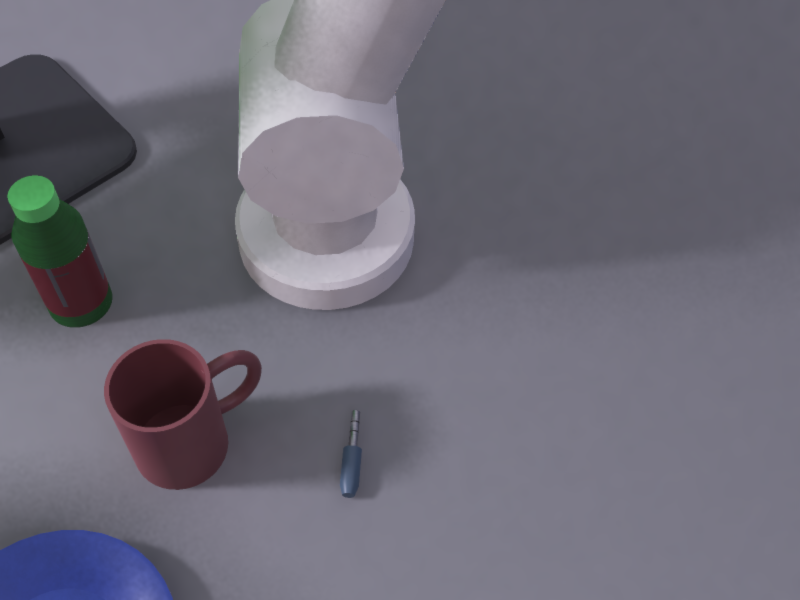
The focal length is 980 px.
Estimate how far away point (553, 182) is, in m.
0.834
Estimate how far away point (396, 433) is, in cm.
70.2
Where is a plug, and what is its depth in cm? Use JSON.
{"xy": [351, 460], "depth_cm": 67.6}
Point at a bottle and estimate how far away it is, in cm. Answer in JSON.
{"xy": [58, 253], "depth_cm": 67.0}
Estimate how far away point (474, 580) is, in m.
0.645
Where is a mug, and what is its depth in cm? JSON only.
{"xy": [168, 396], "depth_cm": 69.2}
